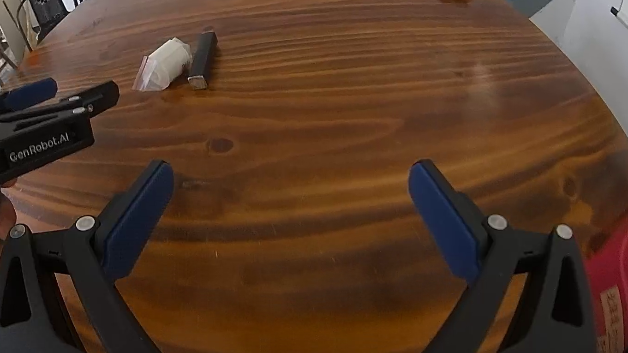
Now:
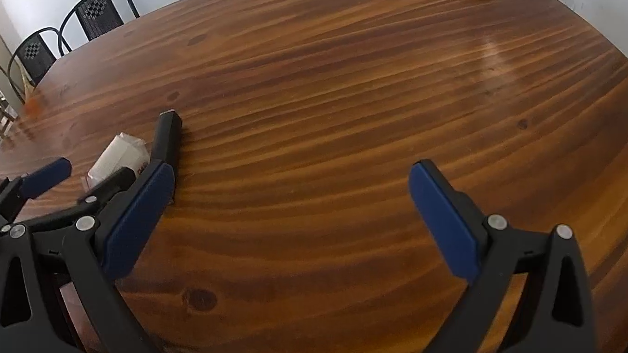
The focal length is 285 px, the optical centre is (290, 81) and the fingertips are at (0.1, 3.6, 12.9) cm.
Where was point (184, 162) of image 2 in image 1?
[216, 66]
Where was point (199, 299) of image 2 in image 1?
[219, 145]
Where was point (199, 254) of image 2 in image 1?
[224, 117]
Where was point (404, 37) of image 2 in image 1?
[387, 13]
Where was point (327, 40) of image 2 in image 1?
[330, 7]
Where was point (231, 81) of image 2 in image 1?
[254, 23]
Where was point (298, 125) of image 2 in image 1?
[305, 50]
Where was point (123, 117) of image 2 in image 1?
[164, 38]
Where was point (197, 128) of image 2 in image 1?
[226, 47]
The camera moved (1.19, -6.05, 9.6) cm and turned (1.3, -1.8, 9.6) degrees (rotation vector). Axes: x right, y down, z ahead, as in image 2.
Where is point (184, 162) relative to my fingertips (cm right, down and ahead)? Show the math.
In image 1: (216, 66)
Lens distortion: too large to triangulate
Depth by eye ≈ 20.4 cm
Right of the camera ≈ -8.2 cm
Down from the camera ≈ 6.4 cm
Offset = (right, down, depth) - fingertips = (-8.2, 6.4, 20.4) - (0.1, 3.6, 12.9) = (-8.3, 2.8, 7.5) cm
Is that point where the fingertips would close? no
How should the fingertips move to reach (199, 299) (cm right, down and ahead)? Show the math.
In image 1: (219, 145)
Lens distortion: too large to triangulate
Depth by eye ≈ 12.0 cm
Right of the camera ≈ -5.2 cm
Down from the camera ≈ 12.4 cm
Offset = (right, down, depth) - fingertips = (-5.2, 12.4, 12.0) - (0.1, 3.6, 12.9) = (-5.3, 8.8, -0.9) cm
Is that point where the fingertips would close? no
